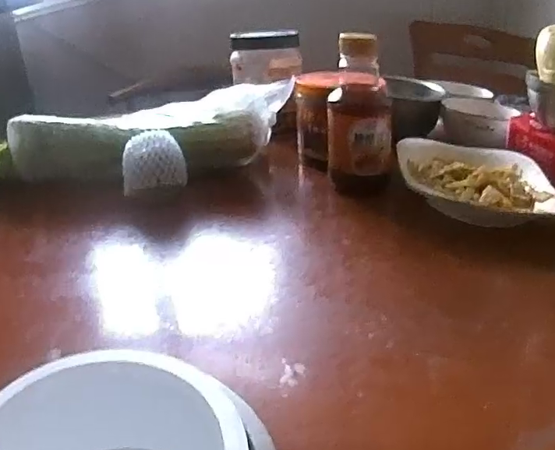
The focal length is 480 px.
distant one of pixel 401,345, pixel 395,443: pixel 401,345
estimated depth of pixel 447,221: 17 inches
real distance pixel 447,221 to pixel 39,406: 14 inches
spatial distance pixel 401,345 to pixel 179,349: 5 inches
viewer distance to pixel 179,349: 11 inches
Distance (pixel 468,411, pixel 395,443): 2 inches
